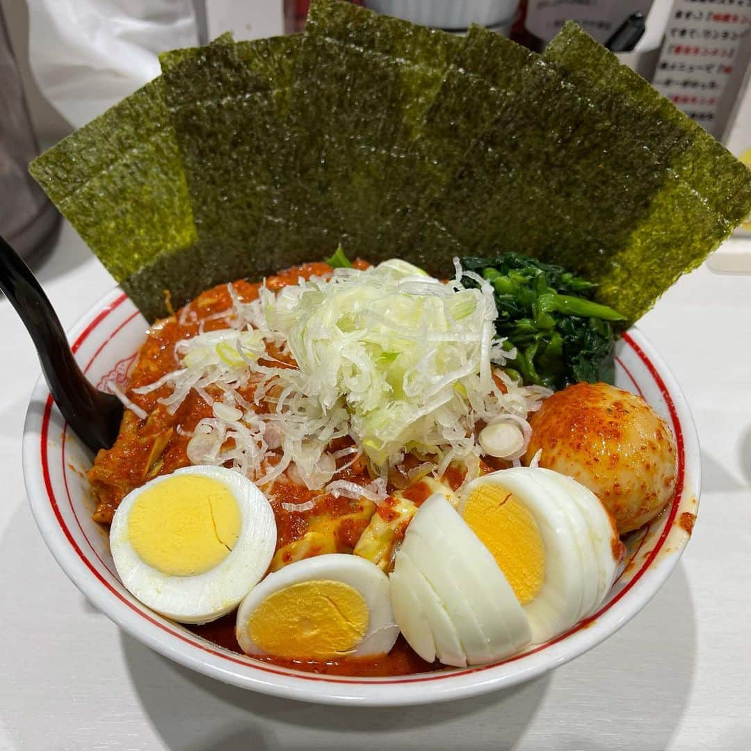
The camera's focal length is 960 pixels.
Out of the green leafy vegetable at (547, 320) and the halved boiled egg at (546, 544), closest to the camera is the halved boiled egg.
By my estimate, the nori seaweed sheet at (222, 160) is 14 in from the camera.
From the lens, the white ceramic bowl at (176, 641) is about 10 in away.
The point at (246, 25) is more remote from the camera than the point at (591, 158) by 4 in.
The image puts the shredded white scallion at (349, 376) at a depth of 12 in.
